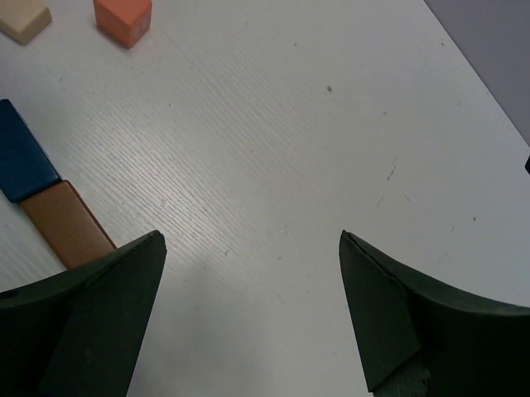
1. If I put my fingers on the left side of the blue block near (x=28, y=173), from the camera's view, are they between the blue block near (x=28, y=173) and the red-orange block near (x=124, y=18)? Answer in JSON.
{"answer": "no"}
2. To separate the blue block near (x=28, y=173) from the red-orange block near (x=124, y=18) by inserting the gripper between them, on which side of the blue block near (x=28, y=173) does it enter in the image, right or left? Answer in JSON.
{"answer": "right"}
